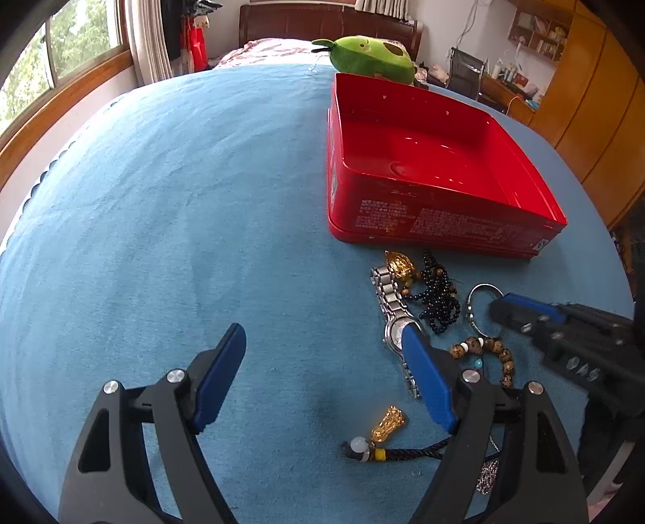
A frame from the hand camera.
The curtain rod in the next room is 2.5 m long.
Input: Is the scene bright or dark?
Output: Bright
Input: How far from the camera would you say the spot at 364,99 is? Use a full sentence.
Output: From the viewpoint of this photo, the spot at 364,99 is 11.1 inches away.
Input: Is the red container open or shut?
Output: Open
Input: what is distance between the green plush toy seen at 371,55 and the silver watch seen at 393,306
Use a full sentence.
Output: distance from the green plush toy seen at 371,55 to the silver watch seen at 393,306 is roughly 18.6 inches
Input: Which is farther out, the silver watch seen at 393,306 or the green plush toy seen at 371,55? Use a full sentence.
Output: In this photo, of the silver watch seen at 393,306 and the green plush toy seen at 371,55, the more distant one is the green plush toy.
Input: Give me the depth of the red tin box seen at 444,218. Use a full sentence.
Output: Looking through the camera, the red tin box seen at 444,218 is about 6.6 inches away.
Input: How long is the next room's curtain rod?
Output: The curtain rod in the next room is 2.5 m long.
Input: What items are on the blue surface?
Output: Red box, green plush, watch, bracelets, gold charms
